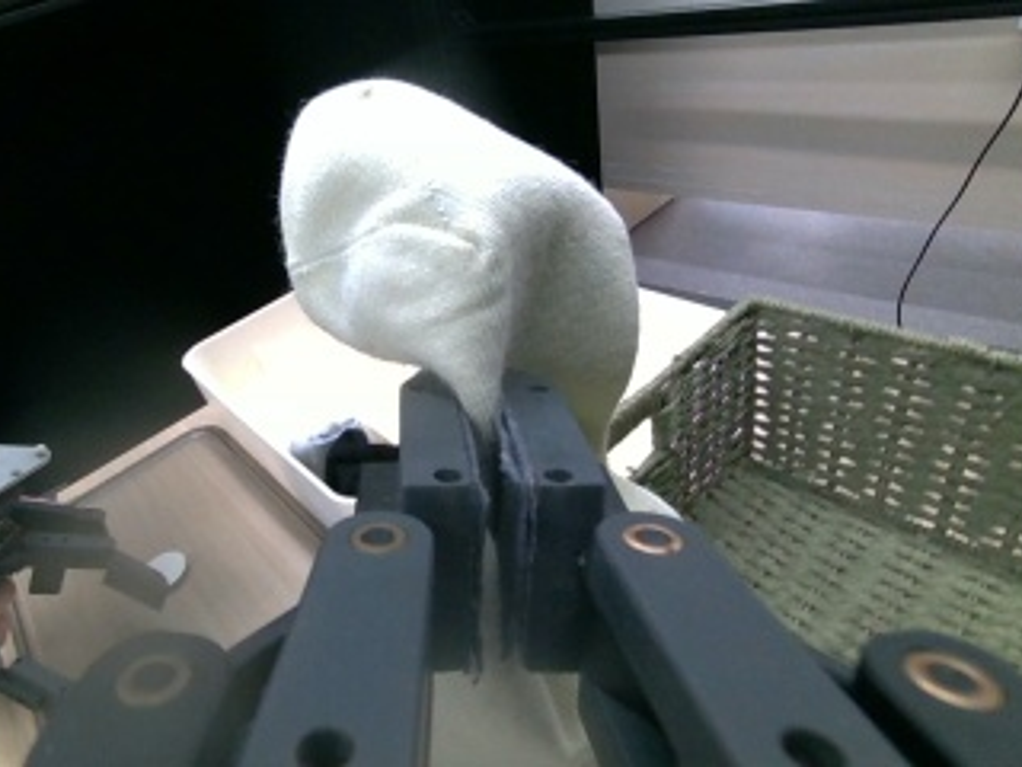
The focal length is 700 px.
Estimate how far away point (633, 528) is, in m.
0.072
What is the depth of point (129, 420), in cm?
142.7
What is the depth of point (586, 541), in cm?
7.6
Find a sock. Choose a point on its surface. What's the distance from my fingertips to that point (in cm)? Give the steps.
Where the fingertips would meet: pixel (465, 421), depth ≈ 11.2 cm
Sock: pixel (455, 254), depth ≈ 9.5 cm
Ahead = object depth − fingertip depth = 9.5 − 11.2 = -1.7 cm
Right of the fingertips ≈ -0.3 cm
Down from the fingertips ≈ -2.4 cm
Straight-line distance = √(ahead² + right² + down²) = √((-1.7)² + (-0.3)² + (-2.4)²) = 3.0 cm
